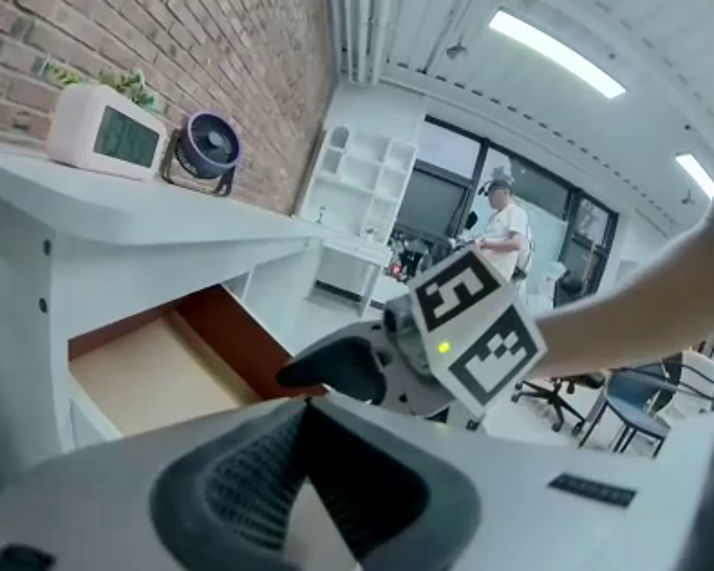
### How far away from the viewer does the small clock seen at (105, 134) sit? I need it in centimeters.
Approximately 15.1 cm.

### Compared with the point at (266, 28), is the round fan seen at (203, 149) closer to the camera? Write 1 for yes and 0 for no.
1

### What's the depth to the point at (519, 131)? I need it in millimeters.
Close to 2904 mm.

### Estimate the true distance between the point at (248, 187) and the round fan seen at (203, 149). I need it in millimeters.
Looks like 1114 mm.

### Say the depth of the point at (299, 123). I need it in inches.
Around 78.1 in.

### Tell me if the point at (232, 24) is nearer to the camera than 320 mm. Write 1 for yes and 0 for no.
0

